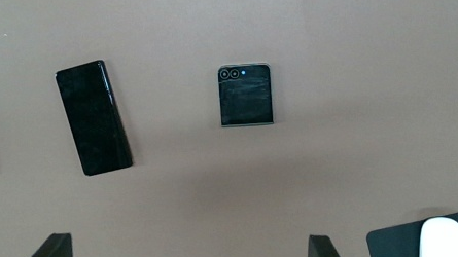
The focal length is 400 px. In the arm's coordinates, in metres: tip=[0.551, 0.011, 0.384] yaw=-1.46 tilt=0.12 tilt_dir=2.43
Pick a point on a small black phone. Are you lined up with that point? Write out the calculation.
Small black phone: pixel (245, 95)
Where the gripper would land: (233, 91)
Offset right in the picture: about 0.015 m
Offset up in the picture: about -0.006 m
Picture right, in the arm's axes = (cos(yaw), sin(yaw)) = (cos(-1.46), sin(-1.46)) = (0.111, -0.994)
Picture up, in the arm's axes = (-sin(yaw), cos(yaw)) = (0.994, 0.111)
Move = offset right * picture right + offset up * picture up = 0.015 * (0.111, -0.994) + (-0.006) * (0.994, 0.111) = (-0.004, -0.016) m
New position = tip + move = (0.551, 0.011) + (-0.004, -0.016) = (0.547, -0.005) m
Distance to move = sqrt((-0.004)^2 + (-0.016)^2) = 0.016 m
Lined up (within 0.02 m)? 0.016 < 0.02, so yes
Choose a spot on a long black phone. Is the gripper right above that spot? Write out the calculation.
Long black phone: pixel (93, 117)
Where the gripper would land: (233, 91)
Offset right in the picture: about -0.200 m
Offset up in the picture: about -0.036 m
Picture right, in the arm's axes = (cos(yaw), sin(yaw)) = (cos(-1.46), sin(-1.46)) = (0.111, -0.994)
Picture up, in the arm's axes = (-sin(yaw), cos(yaw)) = (0.994, 0.111)
Move = offset right * picture right + offset up * picture up = -0.200 * (0.111, -0.994) + (-0.036) * (0.994, 0.111) = (-0.058, 0.195) m
New position = tip + move = (0.551, 0.011) + (-0.058, 0.195) = (0.493, 0.206) m
Distance to move = sqrt((-0.058)^2 + 0.195^2) = 0.203 m
Lined up (within 0.02 m)? 0.203 >= 0.02, so no
